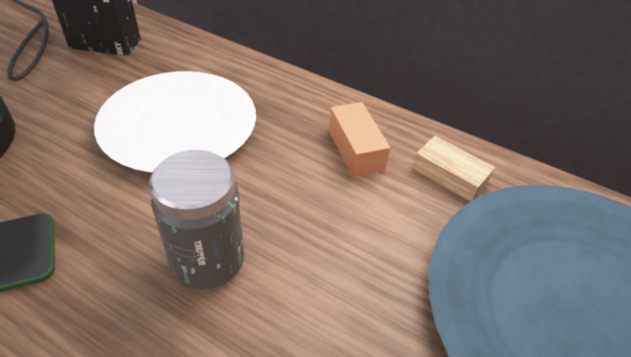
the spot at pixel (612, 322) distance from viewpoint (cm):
39.2
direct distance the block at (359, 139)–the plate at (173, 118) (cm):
20.5
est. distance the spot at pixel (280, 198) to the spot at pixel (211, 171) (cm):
13.3
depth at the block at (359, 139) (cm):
48.4
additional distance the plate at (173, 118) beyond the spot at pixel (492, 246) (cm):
10.2
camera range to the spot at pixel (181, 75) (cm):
56.9
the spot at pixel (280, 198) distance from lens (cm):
46.9
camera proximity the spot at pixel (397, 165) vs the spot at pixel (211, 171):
spot at pixel (211, 171)
